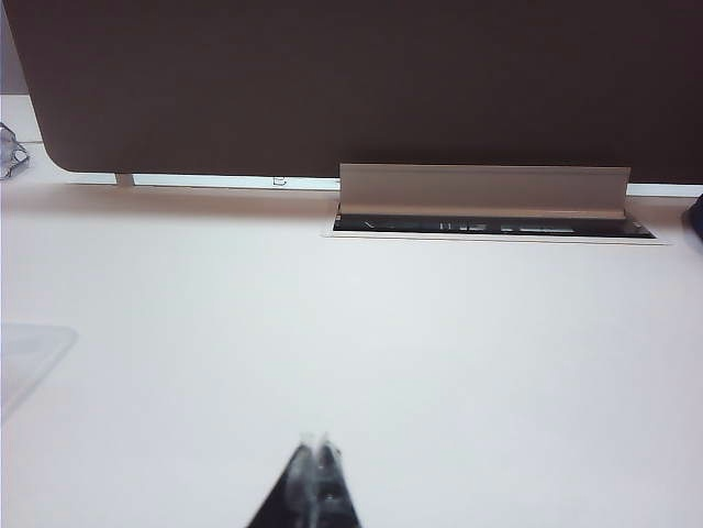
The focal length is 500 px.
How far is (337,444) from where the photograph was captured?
1.027 ft

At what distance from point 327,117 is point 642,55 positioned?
1.260 ft

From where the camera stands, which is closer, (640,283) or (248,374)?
(248,374)

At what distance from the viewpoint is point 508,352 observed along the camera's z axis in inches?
15.75

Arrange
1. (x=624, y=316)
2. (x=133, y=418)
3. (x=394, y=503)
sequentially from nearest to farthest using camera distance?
(x=394, y=503) < (x=133, y=418) < (x=624, y=316)

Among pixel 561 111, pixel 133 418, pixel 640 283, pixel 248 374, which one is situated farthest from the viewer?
pixel 561 111

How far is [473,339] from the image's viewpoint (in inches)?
16.32

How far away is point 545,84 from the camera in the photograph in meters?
0.616

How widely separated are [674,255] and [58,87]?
781 millimetres

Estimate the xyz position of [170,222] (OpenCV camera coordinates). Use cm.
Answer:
(-23.2, -4.9, 62.0)

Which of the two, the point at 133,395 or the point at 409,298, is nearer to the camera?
the point at 133,395

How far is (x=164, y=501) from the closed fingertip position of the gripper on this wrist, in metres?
0.224

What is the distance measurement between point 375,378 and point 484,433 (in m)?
0.086

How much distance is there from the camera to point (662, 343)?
415 millimetres

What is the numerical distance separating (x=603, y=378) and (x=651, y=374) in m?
0.039

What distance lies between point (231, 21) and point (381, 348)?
0.440 metres

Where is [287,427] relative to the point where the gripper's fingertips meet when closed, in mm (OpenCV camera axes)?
(-37, 70, 229)

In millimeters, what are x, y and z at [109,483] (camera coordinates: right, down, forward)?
(-141, 125, 285)

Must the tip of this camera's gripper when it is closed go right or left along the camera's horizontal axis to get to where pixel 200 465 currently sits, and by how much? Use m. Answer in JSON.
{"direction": "left", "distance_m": 0.084}

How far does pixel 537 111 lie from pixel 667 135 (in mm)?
170

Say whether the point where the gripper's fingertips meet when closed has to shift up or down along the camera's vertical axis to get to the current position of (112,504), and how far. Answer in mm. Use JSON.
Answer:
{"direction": "down", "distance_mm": 94}

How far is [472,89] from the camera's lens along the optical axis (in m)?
0.623

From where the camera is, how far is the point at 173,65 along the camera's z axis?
0.627 m

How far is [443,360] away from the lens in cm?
39.0

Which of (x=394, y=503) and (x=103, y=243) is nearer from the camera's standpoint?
(x=394, y=503)

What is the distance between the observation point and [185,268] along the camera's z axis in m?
0.513

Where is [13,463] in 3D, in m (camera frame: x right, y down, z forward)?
(-0.203, 0.119, 0.294)
